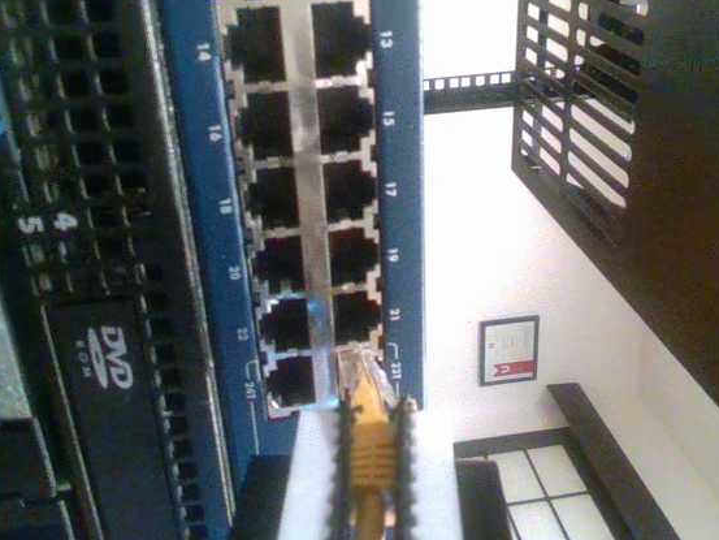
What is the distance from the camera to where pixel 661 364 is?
4.468 m

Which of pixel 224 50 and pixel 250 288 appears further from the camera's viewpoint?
pixel 250 288

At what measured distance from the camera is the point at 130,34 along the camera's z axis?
118 mm

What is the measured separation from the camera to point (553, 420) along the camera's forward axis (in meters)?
4.898

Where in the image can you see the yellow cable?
(368, 446)

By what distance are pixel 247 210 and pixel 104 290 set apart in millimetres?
28

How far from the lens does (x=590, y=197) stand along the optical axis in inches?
18.32

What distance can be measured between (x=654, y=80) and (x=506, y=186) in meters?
3.691

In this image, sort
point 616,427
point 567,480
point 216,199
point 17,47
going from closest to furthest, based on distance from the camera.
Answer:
point 17,47, point 216,199, point 567,480, point 616,427

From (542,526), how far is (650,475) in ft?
2.240

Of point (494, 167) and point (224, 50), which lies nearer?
point (224, 50)

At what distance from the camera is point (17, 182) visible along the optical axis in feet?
0.407

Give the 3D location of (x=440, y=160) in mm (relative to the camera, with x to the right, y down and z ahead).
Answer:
(394, -534, 3848)

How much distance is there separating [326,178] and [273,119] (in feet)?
0.051

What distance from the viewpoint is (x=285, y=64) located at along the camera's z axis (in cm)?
13.3

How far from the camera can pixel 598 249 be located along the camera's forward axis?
0.458 m

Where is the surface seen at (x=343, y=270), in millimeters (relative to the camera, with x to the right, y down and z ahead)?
(-3, 0, 156)

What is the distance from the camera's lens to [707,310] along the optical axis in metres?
0.341
